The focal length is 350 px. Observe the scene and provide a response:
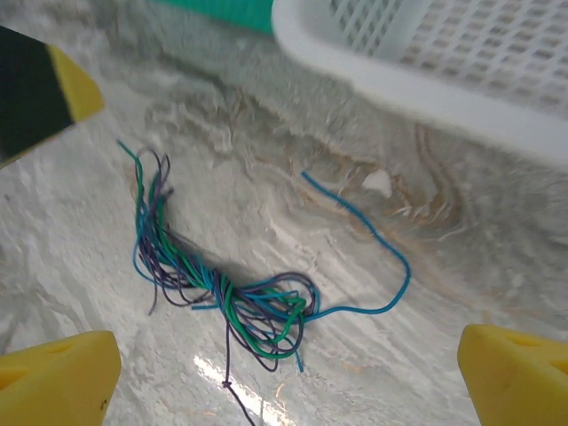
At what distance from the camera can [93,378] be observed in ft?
0.273

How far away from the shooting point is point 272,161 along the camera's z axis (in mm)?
274

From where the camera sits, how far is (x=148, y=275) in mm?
286

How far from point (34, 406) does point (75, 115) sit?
0.135m

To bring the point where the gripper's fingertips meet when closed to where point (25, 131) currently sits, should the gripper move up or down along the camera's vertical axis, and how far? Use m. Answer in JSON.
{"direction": "up", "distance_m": 0.069}

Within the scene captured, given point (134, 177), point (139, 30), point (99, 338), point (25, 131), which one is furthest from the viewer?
point (139, 30)

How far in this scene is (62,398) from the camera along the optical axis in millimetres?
73

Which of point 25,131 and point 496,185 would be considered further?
point 496,185

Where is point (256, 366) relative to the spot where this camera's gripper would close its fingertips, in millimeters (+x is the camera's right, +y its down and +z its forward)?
(-22, 72, 150)

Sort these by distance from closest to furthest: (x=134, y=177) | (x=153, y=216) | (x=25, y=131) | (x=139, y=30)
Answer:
(x=25, y=131)
(x=153, y=216)
(x=134, y=177)
(x=139, y=30)

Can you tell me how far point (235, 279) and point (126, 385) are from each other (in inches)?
4.83

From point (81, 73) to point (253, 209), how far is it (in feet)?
0.469

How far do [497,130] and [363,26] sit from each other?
13.2cm

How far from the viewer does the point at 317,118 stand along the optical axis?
0.271m

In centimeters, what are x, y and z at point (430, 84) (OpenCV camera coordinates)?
(6.0, -5.3, 14.3)

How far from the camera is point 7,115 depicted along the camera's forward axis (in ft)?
0.451

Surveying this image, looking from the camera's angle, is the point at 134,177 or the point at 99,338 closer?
the point at 99,338

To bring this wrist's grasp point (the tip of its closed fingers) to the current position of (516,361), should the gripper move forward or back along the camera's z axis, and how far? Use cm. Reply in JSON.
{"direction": "back", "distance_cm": 2.1}

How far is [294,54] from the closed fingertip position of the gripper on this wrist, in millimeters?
135

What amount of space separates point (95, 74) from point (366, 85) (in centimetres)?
32.3

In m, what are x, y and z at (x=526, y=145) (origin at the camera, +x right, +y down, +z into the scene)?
(0.092, -0.026, 0.130)

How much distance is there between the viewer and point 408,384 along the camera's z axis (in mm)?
213

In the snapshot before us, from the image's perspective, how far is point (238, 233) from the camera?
0.270 m

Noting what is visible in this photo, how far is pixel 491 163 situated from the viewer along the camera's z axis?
0.227 meters

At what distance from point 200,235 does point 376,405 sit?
175 millimetres

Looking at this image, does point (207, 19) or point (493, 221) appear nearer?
point (493, 221)

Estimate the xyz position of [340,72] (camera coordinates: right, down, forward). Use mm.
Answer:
(25, -65, 158)
